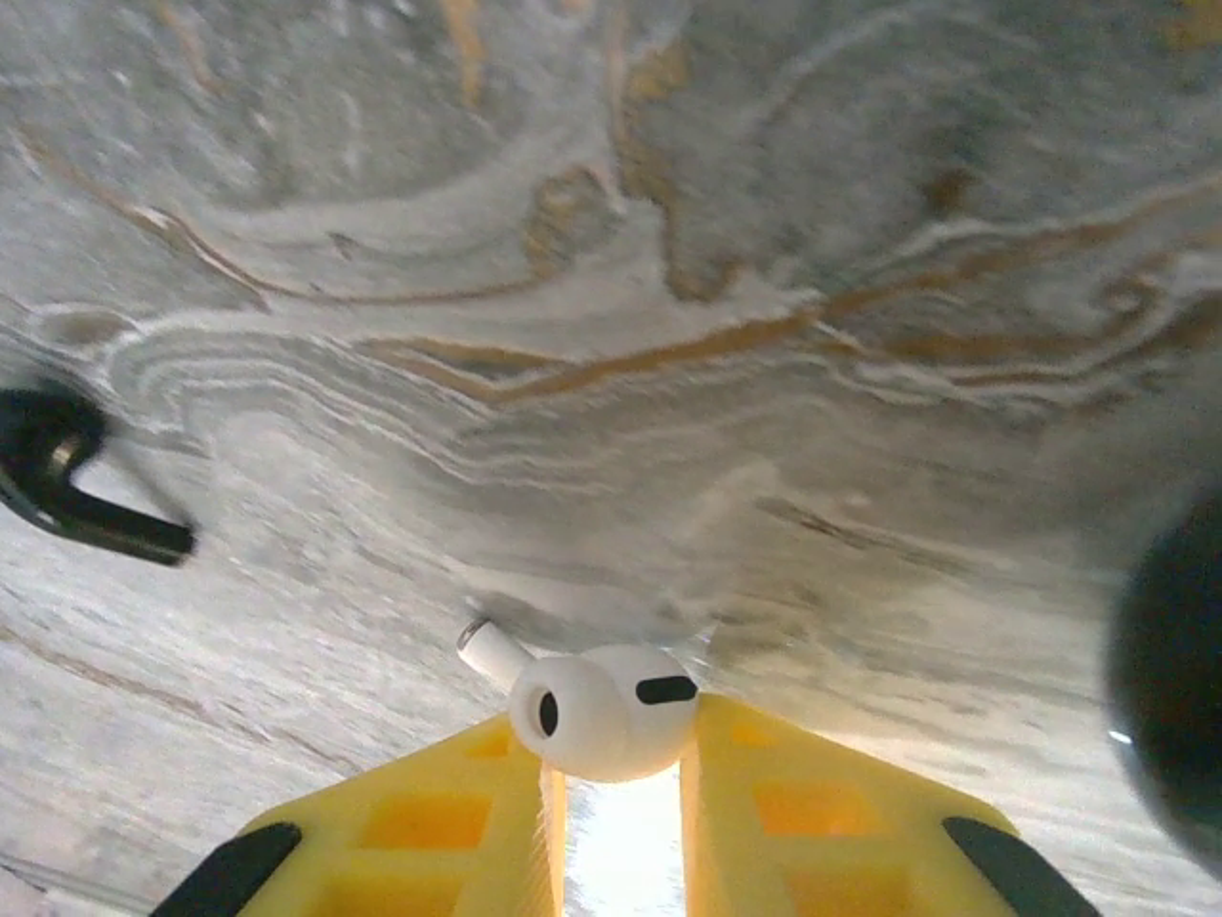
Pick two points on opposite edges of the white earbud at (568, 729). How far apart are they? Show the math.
True size: about 1.3 cm
Opposite edges: (561, 772), (581, 653)
Size in the image = sqrt((581 - 561)^2 + (772 - 653)^2) = 121 px
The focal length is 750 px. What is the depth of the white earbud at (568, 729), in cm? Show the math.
Distance = focal length * true size / size in the image = 750 * 1.3 / 121 = 8.1 cm
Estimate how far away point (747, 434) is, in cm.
6.6
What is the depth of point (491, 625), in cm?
10.0
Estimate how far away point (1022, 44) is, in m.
0.042
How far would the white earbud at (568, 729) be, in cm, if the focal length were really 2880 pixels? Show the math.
Distance = focal length * true size / size in the image = 2880 * 1.3 / 121 = 30.9 cm
